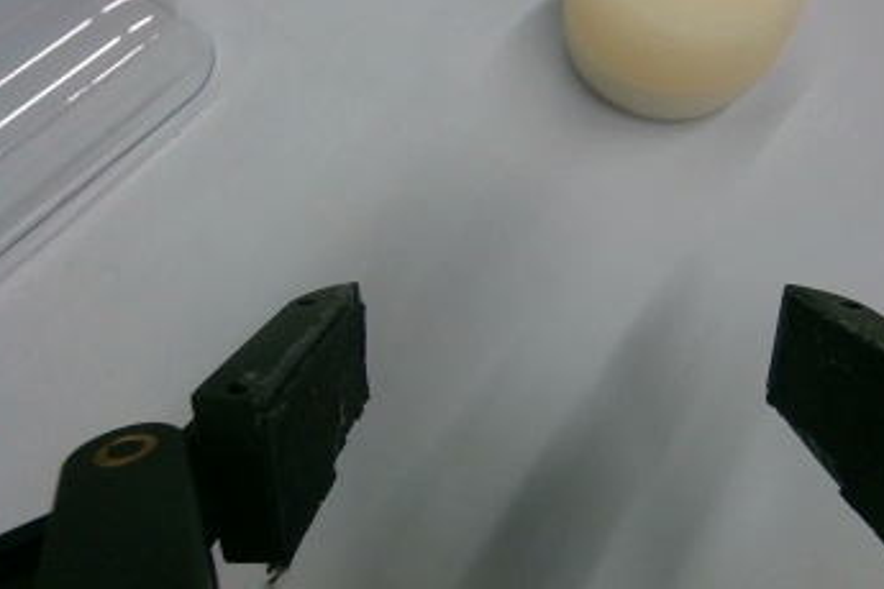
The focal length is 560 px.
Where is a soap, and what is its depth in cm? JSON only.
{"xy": [677, 37], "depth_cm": 14.5}
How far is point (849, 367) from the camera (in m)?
0.079
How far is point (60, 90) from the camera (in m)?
0.163
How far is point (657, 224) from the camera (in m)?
0.161
